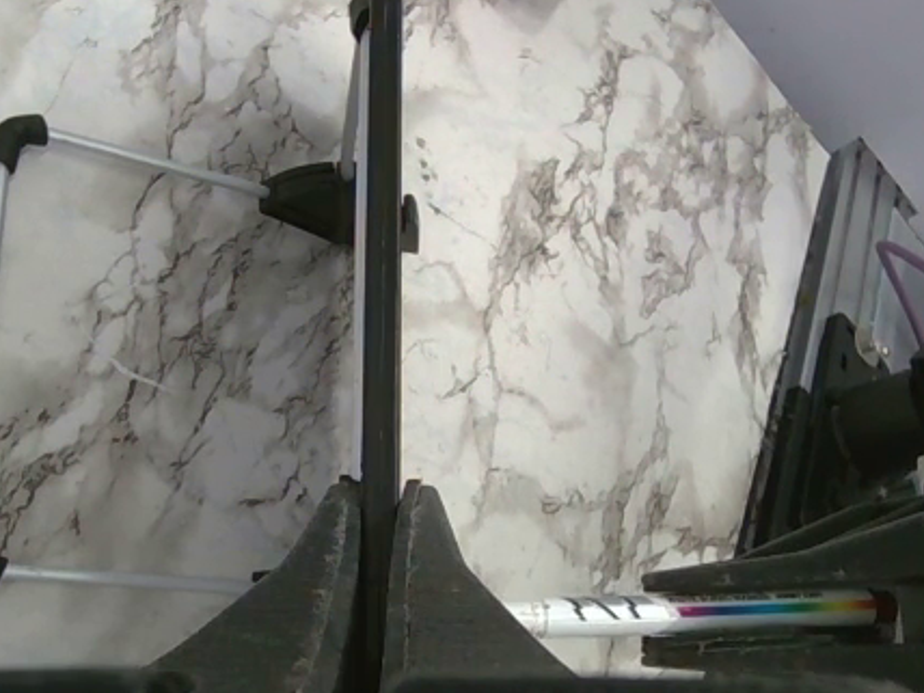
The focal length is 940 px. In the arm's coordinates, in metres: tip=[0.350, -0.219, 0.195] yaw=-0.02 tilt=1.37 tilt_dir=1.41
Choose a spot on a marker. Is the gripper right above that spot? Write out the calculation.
Marker: at (607, 614)
Where the gripper would land: (54, 662)
Gap right in the image: about 0.097 m
Gap up in the image: about 0.003 m
Image right, in the arm's axes = (cos(yaw), sin(yaw)) = (cos(-0.02), sin(-0.02)) = (1.000, -0.020)
Image up, in the arm's axes = (-sin(yaw), cos(yaw)) = (0.020, 1.000)
Move = gap right * image right + gap up * image up = 0.097 * (1.000, -0.020) + 0.003 * (0.020, 1.000) = (0.097, 0.001) m
Target = tip + move = (0.350, -0.219) + (0.097, 0.001) = (0.447, -0.218) m
Distance to move = sqrt(0.097^2 + 0.001^2) = 0.097 m
Lined up (within 0.02 m)? 0.097 >= 0.02, so no
